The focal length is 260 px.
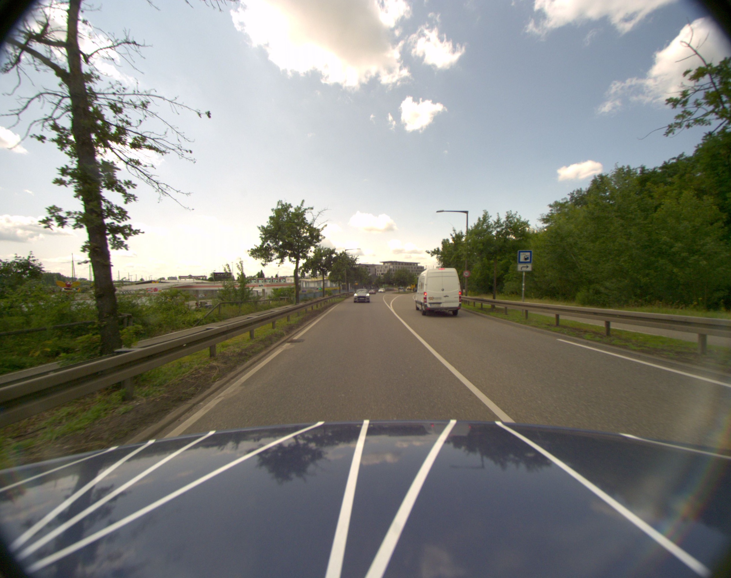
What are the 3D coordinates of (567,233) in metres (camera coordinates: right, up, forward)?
(13.65, 3.97, 17.52)

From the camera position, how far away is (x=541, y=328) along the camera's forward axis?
9.32 metres

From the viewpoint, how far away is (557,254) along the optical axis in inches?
699

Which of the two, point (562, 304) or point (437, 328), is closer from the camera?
point (437, 328)

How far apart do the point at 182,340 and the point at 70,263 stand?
5.76 m

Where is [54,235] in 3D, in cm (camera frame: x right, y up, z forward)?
(-414, 74, 339)

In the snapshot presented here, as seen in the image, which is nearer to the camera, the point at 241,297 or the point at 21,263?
the point at 21,263

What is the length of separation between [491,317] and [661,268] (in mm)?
7610

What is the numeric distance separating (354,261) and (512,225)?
40151 mm

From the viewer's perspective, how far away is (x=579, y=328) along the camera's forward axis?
929cm

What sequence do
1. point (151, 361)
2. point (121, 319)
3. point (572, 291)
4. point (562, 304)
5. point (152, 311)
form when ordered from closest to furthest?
point (151, 361) → point (121, 319) → point (152, 311) → point (562, 304) → point (572, 291)

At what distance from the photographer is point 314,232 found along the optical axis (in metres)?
15.3

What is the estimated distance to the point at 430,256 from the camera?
29.1 metres

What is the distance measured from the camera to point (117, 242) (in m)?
3.84

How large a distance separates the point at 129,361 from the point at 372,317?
1166 cm

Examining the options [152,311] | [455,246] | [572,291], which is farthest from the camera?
[455,246]

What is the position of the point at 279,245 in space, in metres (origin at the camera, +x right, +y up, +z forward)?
(-5.15, 2.73, 15.08)

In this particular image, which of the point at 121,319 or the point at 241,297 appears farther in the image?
the point at 241,297

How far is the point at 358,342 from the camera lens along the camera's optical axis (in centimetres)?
798

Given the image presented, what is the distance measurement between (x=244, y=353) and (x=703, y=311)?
17.8 m

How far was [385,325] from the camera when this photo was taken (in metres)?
11.7

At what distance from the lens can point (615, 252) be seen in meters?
12.9

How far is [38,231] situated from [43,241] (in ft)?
0.45
